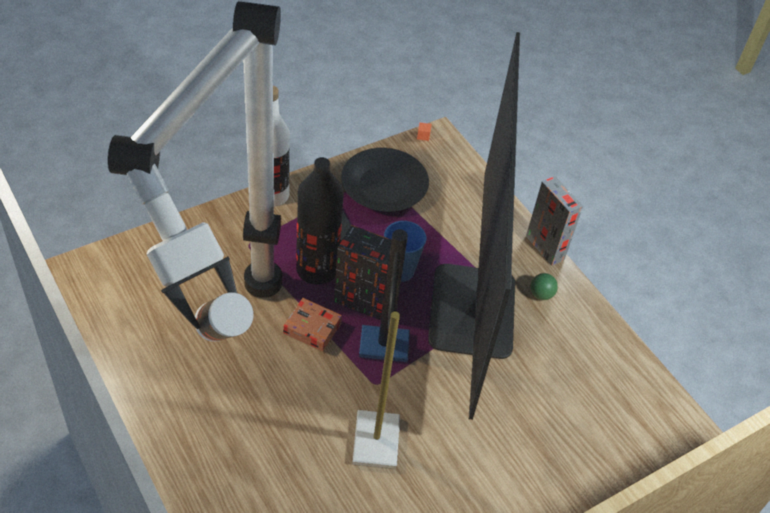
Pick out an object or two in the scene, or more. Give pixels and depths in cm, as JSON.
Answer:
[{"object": "box", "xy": [312, 325], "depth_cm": 196.7}]

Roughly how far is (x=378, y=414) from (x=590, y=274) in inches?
56.69

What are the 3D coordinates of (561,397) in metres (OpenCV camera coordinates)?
(0.342, 0.273, 1.941)

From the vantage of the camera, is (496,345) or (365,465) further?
(496,345)

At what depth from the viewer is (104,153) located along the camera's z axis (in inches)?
125.77

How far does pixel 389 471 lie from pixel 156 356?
0.50 m

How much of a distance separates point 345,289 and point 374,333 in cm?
10.4

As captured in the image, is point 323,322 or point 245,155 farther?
point 245,155

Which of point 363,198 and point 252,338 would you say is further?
point 363,198

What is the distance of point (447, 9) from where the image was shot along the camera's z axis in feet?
12.53

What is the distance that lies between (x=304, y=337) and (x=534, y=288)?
1.587 feet

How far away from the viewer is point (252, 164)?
5.772 feet

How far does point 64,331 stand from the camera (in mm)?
1553

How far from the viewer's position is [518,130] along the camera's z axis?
3421 mm

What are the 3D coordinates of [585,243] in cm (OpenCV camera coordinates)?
(62.1, -4.1, 311.8)

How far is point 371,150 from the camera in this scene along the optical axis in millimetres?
2298

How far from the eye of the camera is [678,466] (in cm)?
134.3

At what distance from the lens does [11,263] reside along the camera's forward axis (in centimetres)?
288.9
